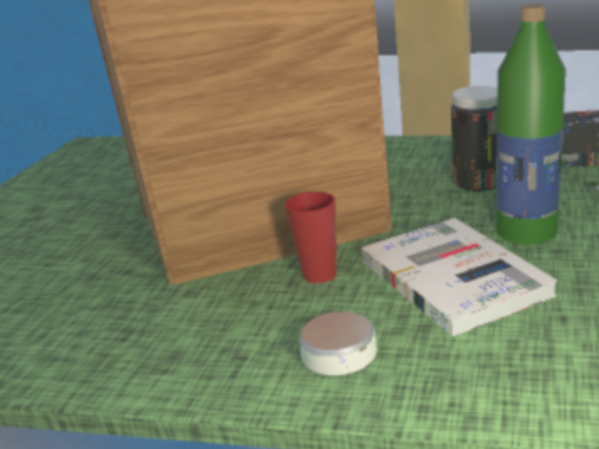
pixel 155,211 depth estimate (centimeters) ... 99.9
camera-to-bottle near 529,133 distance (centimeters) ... 95.0
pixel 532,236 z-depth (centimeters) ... 101.0
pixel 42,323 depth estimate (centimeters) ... 99.1
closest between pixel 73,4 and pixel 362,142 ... pixel 362,142
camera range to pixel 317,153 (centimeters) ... 102.9
